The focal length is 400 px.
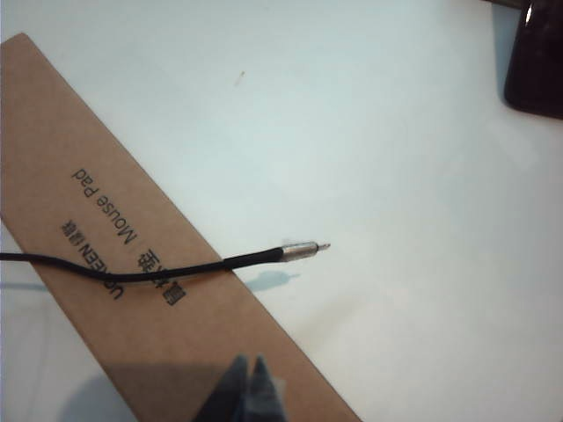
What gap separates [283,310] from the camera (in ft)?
0.788

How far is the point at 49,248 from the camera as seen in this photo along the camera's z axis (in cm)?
18.6

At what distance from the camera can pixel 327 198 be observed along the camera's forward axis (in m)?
0.267

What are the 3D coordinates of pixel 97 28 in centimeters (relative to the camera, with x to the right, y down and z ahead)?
(-15.5, -14.8, 32.3)

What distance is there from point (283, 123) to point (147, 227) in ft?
0.451

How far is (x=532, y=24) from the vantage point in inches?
11.38

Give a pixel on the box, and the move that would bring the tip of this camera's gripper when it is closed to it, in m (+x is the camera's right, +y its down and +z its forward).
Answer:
[106, 202], offset (-0.079, -0.042, 0.099)

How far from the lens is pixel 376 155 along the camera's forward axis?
278 millimetres

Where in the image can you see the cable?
(176,271)

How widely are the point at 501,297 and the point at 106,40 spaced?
34.1 centimetres

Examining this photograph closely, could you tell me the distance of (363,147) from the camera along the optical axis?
28.0 centimetres

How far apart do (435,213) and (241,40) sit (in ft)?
0.652

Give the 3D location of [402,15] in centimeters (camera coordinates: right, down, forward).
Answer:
(9.1, -15.9, 32.3)

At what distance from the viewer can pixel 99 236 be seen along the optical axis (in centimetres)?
18.8

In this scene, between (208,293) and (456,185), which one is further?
(456,185)

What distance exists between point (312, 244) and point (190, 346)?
7.1 cm

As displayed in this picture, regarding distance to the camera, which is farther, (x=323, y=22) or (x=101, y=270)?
(x=323, y=22)

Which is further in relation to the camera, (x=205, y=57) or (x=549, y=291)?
(x=205, y=57)

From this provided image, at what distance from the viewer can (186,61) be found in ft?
1.017
